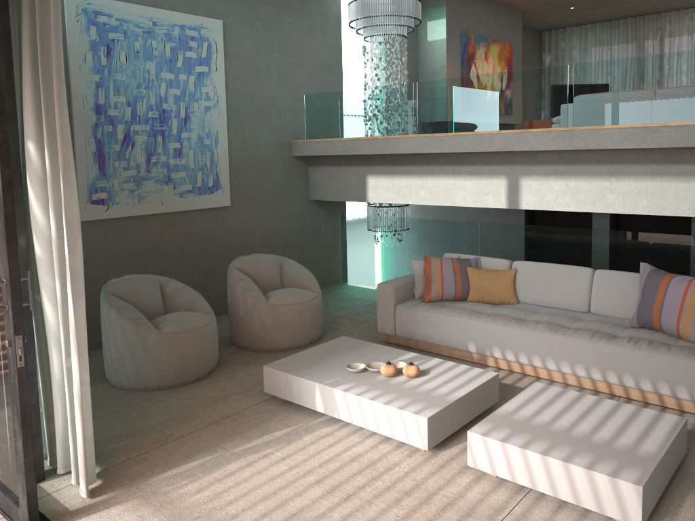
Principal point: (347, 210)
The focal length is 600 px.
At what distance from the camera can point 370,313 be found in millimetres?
6701

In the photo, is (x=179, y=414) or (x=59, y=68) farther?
(x=179, y=414)

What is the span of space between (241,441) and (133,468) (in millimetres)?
650

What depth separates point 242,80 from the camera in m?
6.88

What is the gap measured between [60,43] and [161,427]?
2.51 m

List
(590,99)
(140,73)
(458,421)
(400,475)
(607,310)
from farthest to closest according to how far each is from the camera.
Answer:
(140,73), (590,99), (607,310), (458,421), (400,475)

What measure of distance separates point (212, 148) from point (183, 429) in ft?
11.1

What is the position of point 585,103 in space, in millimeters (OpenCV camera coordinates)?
(2112, -948, 5324)

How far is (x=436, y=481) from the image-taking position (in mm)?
3266

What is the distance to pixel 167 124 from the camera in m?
6.14

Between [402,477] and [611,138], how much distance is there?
129 inches

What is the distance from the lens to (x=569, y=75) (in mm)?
12631

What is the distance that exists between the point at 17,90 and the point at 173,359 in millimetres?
2271

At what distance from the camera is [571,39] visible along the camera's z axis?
12566mm

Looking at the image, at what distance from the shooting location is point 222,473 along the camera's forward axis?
3.41m

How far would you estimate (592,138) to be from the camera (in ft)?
16.8

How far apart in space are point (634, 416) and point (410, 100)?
402cm

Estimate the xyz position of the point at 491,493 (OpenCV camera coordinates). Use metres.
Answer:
(0.76, 1.49, 3.14)

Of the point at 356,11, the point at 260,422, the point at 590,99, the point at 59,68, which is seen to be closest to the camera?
the point at 59,68

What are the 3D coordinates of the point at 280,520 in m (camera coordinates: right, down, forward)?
(-0.33, 1.53, 2.96)

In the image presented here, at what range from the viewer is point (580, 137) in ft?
17.0

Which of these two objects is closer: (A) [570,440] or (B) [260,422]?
(A) [570,440]

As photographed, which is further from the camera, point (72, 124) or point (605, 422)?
point (72, 124)
